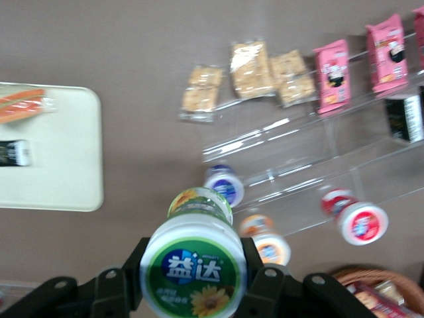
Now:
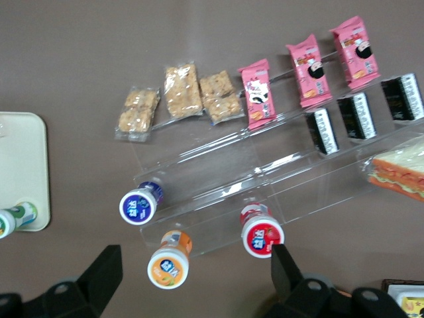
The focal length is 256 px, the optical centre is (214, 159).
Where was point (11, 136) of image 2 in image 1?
[61, 112]
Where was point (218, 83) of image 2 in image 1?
[290, 64]
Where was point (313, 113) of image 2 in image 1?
[401, 100]
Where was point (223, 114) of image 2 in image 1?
[297, 97]
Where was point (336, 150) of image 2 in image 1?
[421, 138]
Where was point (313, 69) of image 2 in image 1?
[394, 52]
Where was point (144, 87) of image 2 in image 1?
[208, 63]
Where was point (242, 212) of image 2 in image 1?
[327, 198]
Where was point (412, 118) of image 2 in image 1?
out of view
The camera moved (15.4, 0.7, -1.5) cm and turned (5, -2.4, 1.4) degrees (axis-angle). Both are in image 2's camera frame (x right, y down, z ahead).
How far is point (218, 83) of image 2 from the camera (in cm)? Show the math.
Same point in image 1: (290, 64)
Lens distortion: small
With the camera's turn undone = (290, 64) rotated by (-5, 2.4, -1.4) degrees = (297, 86)
Disparity in x = 297 - 218 = 79 px
Pixels from centre = 297 - 214 = 83 px
Depth = (focal length × move right - pixels from centre × move ahead) / disparity = (256 × 15.4 - 83 × (-1.5)) / 79 = (3942.4 - (-124.5)) / 79 = 4066.9 / 79 = 51.5 cm
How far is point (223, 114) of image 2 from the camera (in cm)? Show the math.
Same point in image 1: (297, 97)
Lens distortion: small
With the camera's turn undone = (297, 97) rotated by (-5, 2.4, -1.4) degrees = (306, 117)
Disparity in x = 306 - 223 = 83 px
Pixels from centre = 306 - 214 = 92 px
Depth = (focal length × move right - pixels from centre × move ahead) / disparity = (256 × 15.4 - 92 × (-1.5)) / 83 = (3942.4 - (-138)) / 83 = 4080.4 / 83 = 49.2 cm
